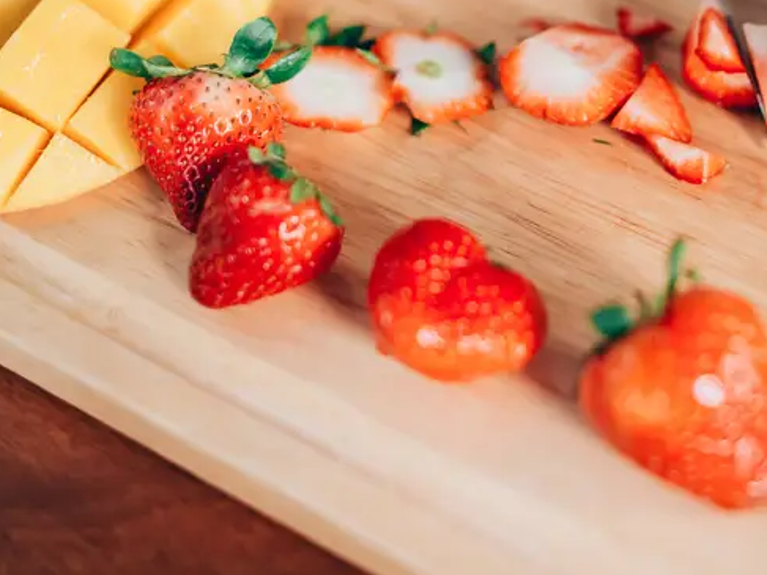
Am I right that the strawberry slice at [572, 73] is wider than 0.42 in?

yes

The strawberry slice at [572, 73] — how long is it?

1.4 in

